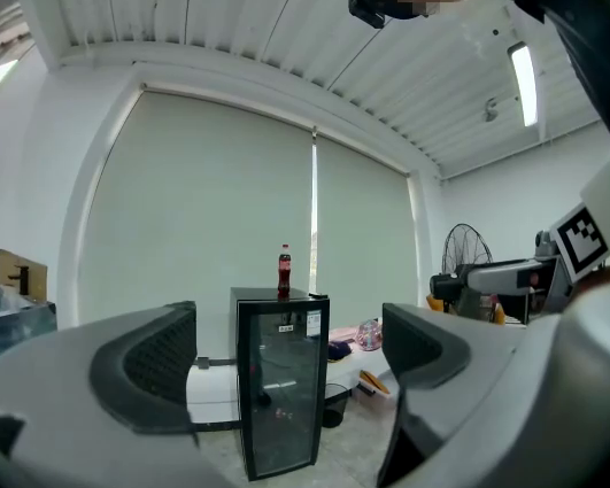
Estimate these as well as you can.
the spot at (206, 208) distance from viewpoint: 1044 millimeters
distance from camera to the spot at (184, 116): 965 millimeters
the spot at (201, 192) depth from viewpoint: 1034 millimeters
